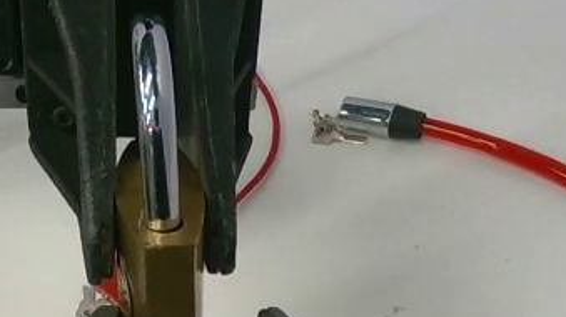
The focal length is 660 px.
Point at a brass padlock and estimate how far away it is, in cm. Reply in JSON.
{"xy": [159, 291], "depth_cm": 11.6}
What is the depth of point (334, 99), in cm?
52.3
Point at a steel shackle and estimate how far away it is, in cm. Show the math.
Location: (152, 100)
Opposite edges: (150, 18), (163, 230)
Size in the image = sqrt((163 - 150)^2 + (230 - 18)^2) = 212 px
Actual size ≈ 3.6 cm
Depth = focal length * actual size / size in the image = 660 * 3.6 / 212 = 11.2 cm
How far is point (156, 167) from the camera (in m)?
0.109
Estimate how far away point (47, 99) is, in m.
0.180
